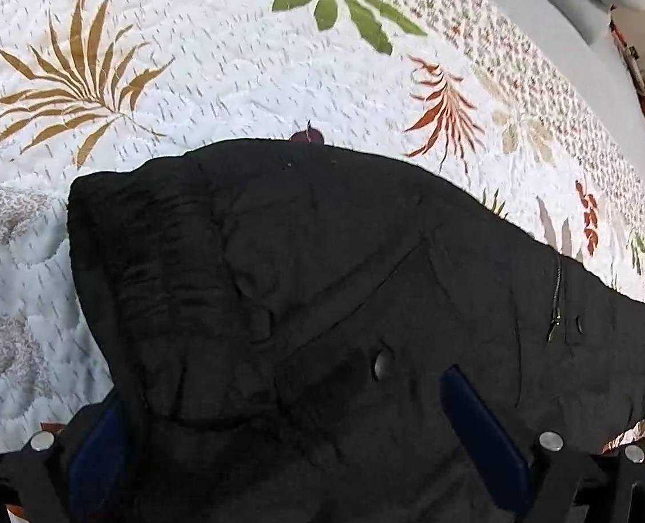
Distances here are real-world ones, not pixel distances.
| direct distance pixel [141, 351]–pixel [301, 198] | 8.9 centimetres. |
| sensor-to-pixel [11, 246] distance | 8.6 centimetres. |
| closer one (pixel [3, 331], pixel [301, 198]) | Pixel [3, 331]. |
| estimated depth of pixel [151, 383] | 10.8 centimetres. |
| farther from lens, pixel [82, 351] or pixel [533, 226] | Pixel [533, 226]. |
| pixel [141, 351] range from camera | 10.8 centimetres. |
